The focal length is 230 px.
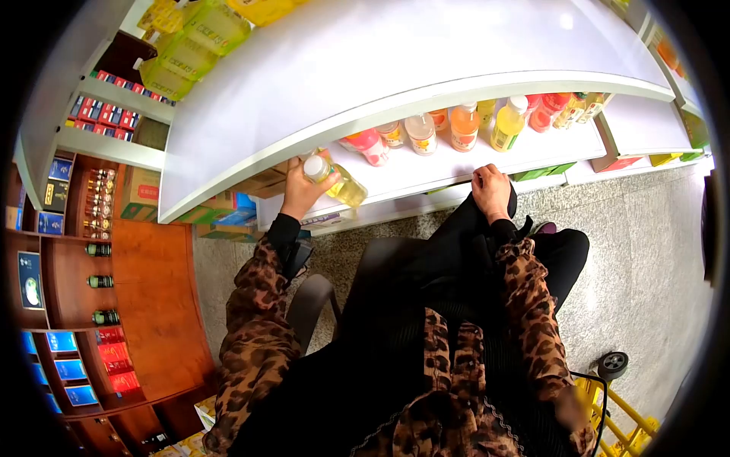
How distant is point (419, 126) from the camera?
0.438 m

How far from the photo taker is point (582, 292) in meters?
0.723

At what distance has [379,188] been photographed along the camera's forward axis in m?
0.562

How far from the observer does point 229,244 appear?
1.445 meters

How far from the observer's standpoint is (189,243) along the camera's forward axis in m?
1.533

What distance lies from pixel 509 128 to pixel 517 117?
0.129ft

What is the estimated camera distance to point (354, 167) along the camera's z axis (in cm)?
59.7

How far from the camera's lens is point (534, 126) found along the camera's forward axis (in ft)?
1.511

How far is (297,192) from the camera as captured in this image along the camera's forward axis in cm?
39.0

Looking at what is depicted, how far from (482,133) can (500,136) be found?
0.091 metres

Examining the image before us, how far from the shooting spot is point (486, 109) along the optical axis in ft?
1.463

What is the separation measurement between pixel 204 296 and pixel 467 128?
6.769 feet

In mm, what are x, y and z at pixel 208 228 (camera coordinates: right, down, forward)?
(-703, 4, 876)

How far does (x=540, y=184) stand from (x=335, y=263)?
3.370 feet

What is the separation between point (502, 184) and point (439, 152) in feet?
0.645

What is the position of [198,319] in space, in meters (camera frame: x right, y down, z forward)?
(-1.448, 0.793, 1.516)

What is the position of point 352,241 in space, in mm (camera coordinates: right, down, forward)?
(-63, 67, 1087)

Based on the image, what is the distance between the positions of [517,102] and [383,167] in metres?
0.357
